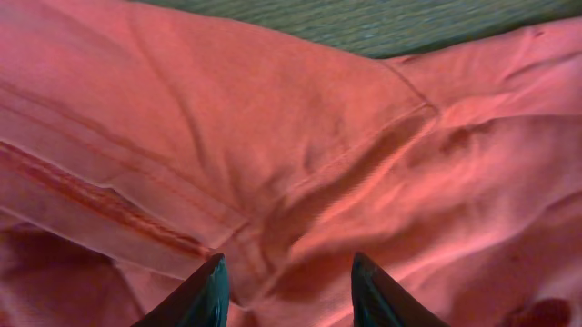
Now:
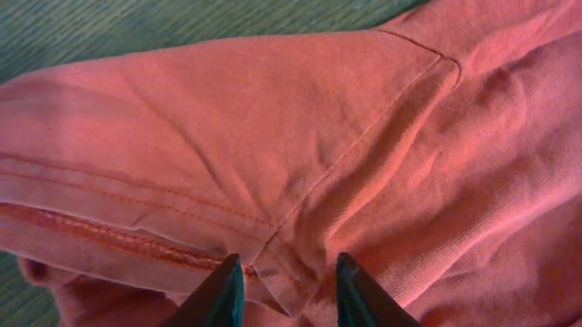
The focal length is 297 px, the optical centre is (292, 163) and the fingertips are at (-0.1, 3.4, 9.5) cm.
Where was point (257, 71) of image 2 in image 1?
[271, 64]
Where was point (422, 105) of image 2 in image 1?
[403, 140]
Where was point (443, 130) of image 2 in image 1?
[412, 166]
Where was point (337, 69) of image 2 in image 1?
[342, 86]
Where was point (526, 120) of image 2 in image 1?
[473, 175]
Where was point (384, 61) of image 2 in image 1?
[381, 92]
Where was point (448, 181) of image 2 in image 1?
[405, 211]
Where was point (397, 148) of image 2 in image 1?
[375, 172]
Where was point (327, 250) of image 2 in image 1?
[291, 250]
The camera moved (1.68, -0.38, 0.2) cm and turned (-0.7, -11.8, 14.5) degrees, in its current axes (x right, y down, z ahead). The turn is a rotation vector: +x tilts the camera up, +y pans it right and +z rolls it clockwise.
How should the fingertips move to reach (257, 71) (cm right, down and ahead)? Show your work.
Match in image 1: (271, 64)
Lens distortion: small
Without the rotation = (271, 64) rotated by (0.7, 11.8, -14.5) degrees = (307, 61)
Disparity in x = 307 - 257 = 50 px
Pixels from centre = 307 - 292 = 15 px
Depth = (focal length · move right - pixels from centre · move ahead) / disparity = (297 · 1.68 - 15 · 0.2) / 50 = (498.96 - 3) / 50 = 495.96 / 50 = 9.9 cm
Right of the camera = (x - centre x) · depth / focal length = (257 - 292) · 9.9 / 297 = -1.2 cm
Down from the camera = (y - centre y) · depth / focal length = (71 - 163) · 9.9 / 297 = -3.1 cm
From the fingertips = (right, down, depth) - fingertips = (-1.2, -3.1, 9.9) - (-0.1, 3.4, 9.5) = (-1.1, -6.5, 0.4) cm
If I closed now, would that point be between the fingertips? no
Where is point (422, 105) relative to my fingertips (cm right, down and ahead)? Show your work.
Match in image 1: (403, 140)
Lens distortion: small
Without the rotation = (403, 140) rotated by (0.7, 11.8, -14.5) degrees = (468, 96)
Disparity in x = 468 - 422 = 46 px
Pixels from centre = 468 - 292 = 176 px
Depth = (focal length · move right - pixels from centre · move ahead) / disparity = (297 · 1.68 - 176 · 0.2) / 46 = (498.96 - 35.2) / 46 = 463.76 / 46 = 10.1 cm
Right of the camera = (x - centre x) · depth / focal length = (422 - 292) · 10.1 / 297 = 4.4 cm
Down from the camera = (y - centre y) · depth / focal length = (105 - 163) · 10.1 / 297 = -2.0 cm
From the fingertips = (right, down, depth) - fingertips = (4.4, -2.0, 10.1) - (-0.1, 3.4, 9.5) = (4.5, -5.4, 0.6) cm
If I closed now, would that point be between the fingertips? no
